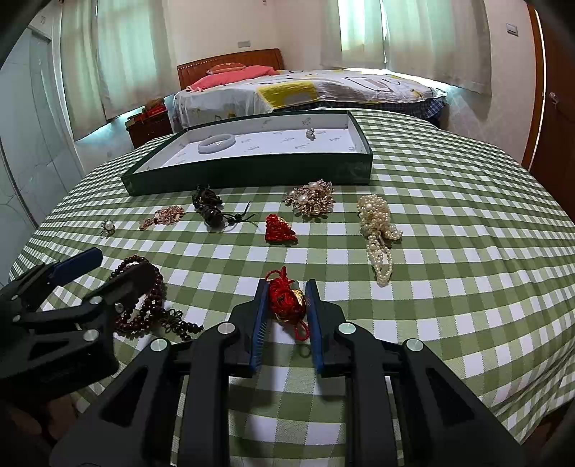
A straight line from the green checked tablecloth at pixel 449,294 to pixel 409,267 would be 4cm long.
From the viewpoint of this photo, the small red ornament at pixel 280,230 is 16cm away.
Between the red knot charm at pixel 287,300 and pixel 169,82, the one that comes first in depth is the red knot charm at pixel 287,300.
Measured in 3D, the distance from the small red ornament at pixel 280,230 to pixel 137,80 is 267cm.
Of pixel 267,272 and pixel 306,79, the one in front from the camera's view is pixel 267,272.
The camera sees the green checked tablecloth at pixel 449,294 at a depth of 11cm.
